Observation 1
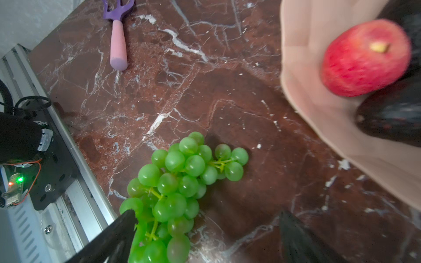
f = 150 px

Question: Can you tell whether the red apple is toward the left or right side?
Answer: right

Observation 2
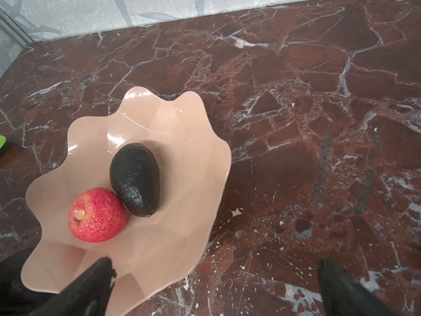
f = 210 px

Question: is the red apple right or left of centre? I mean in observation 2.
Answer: left

